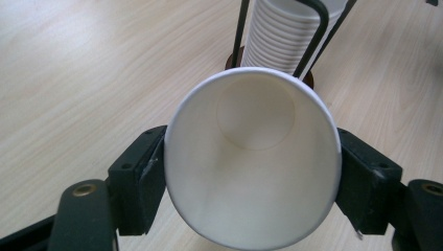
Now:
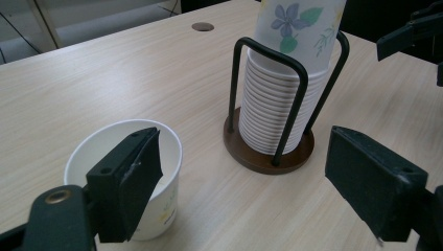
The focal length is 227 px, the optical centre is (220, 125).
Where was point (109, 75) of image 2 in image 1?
[84, 16]
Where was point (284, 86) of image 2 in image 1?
[299, 28]
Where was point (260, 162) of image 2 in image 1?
hidden
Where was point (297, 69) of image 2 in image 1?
[319, 10]
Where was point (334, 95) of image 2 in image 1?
hidden
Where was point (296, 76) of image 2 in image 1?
[314, 18]
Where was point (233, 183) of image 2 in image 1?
hidden
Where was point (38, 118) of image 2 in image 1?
[15, 74]
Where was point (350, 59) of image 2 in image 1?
out of view
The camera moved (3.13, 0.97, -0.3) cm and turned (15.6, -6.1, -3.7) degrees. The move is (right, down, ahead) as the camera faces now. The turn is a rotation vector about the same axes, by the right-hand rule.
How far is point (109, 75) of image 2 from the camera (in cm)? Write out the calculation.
Same point in image 1: (84, 16)
Lens distortion: small
With the camera's turn undone = (84, 16) rotated by (-15.6, 6.1, 3.7) degrees = (129, 82)
Parallax in x = 129 - 109 = 20 px
Pixels from centre = 129 - 220 = -91 px
Depth = (focal length * move right - pixels from centre * move ahead) / parallax = (227 * 3.13 - (-91) * (-0.3)) / 20 = (710.51 - 27.3) / 20 = 683.21 / 20 = 34.2 cm
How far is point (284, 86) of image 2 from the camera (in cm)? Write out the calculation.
Same point in image 1: (299, 28)
Lens distortion: small
With the camera's turn undone = (299, 28) rotated by (-15.6, 6.1, 3.7) degrees = (325, 98)
Parallax in x = 325 - 284 = 41 px
Pixels from centre = 325 - 220 = 105 px
Depth = (focal length * move right - pixels from centre * move ahead) / parallax = (227 * 3.13 - 105 * (-0.3)) / 41 = (710.51 - (-31.5)) / 41 = 742.01 / 41 = 18.1 cm
